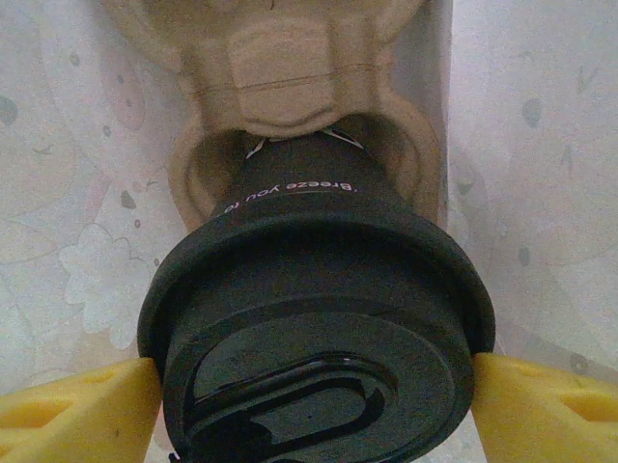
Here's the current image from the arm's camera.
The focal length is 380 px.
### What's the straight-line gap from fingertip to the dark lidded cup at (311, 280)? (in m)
About 0.035 meters

